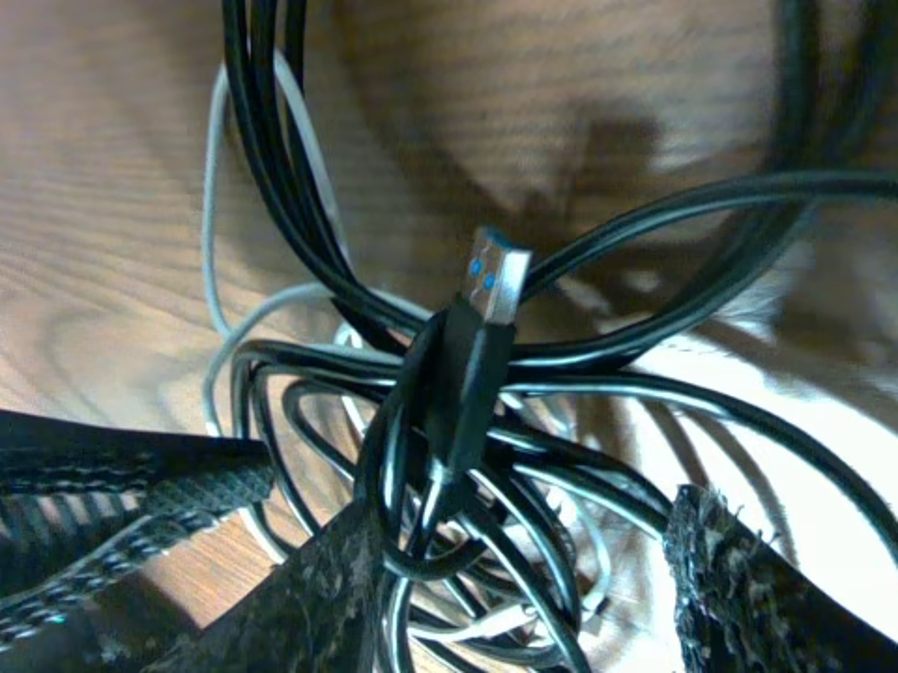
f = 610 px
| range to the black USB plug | 4 in |
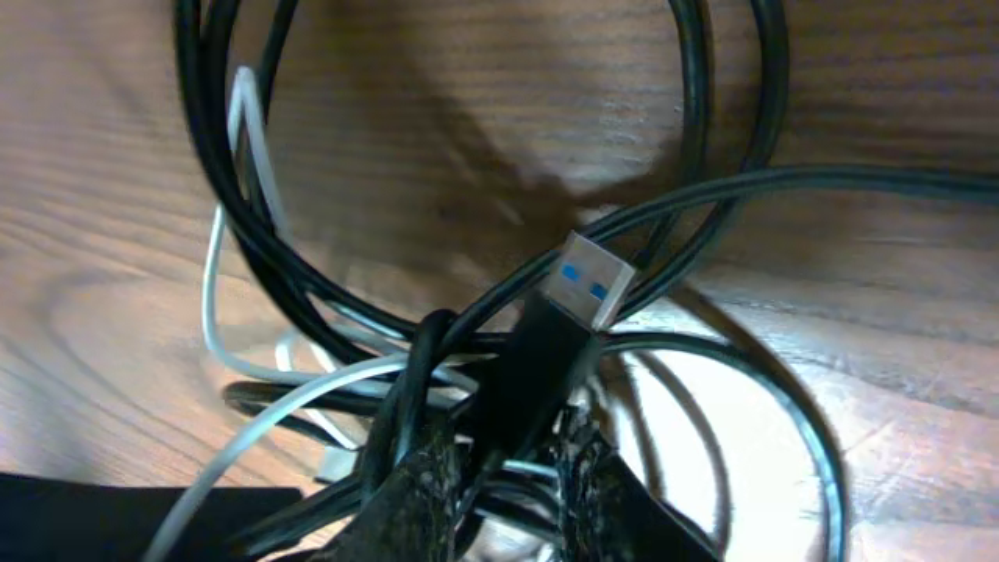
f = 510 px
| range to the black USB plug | 4 in |
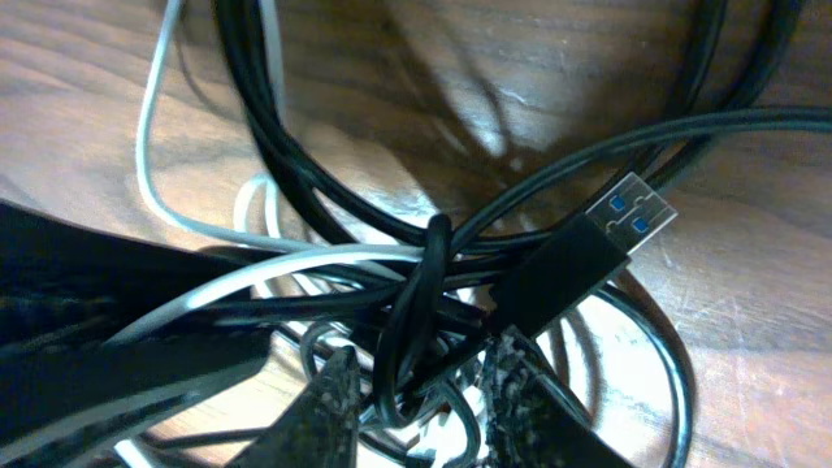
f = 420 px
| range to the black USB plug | 4 in |
